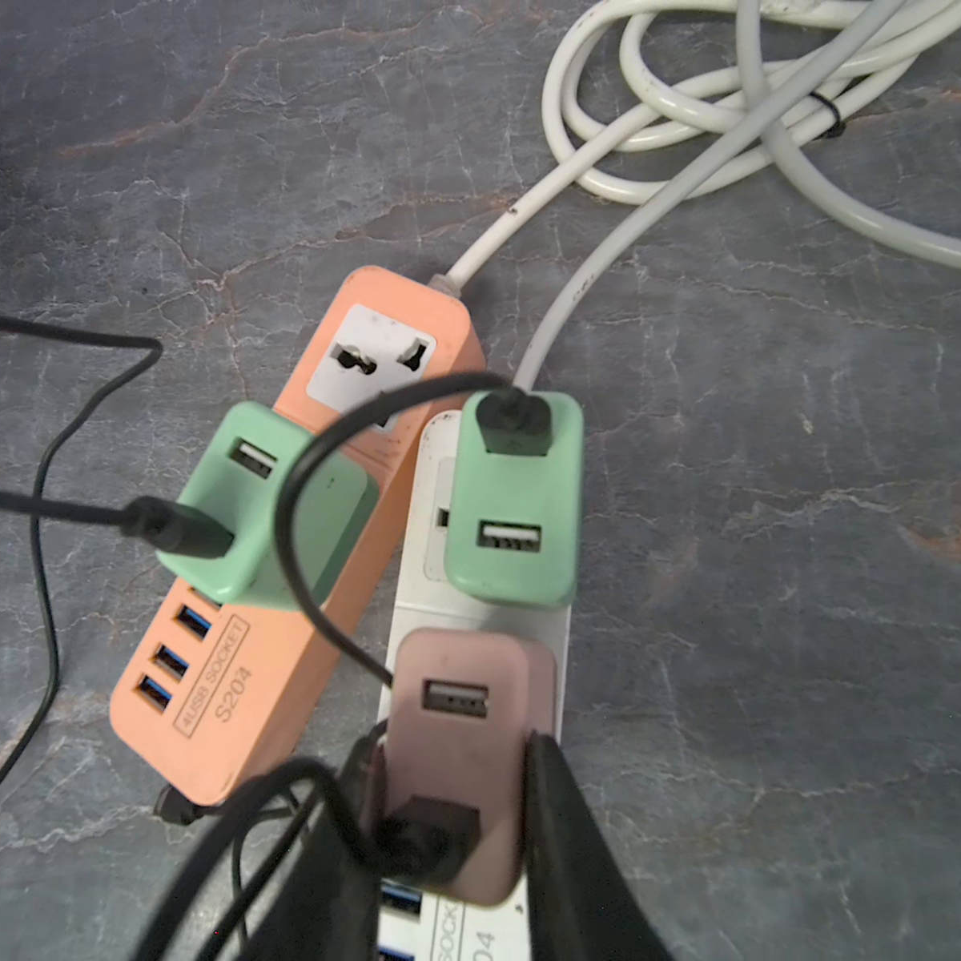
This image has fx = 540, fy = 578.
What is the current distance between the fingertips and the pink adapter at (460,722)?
Approx. 0.6 in
